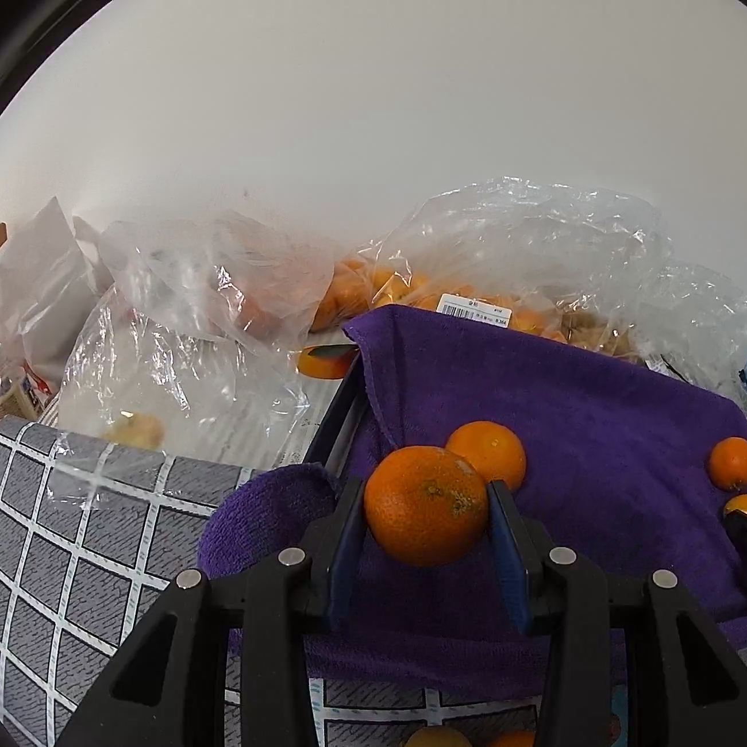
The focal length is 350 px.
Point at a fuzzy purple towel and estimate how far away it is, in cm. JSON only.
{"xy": [618, 439], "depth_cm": 21.6}
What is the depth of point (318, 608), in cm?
6.3
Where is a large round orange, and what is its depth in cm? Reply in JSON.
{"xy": [426, 504], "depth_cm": 9.7}
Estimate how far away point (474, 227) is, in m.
0.274
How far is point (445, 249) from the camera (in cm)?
27.7
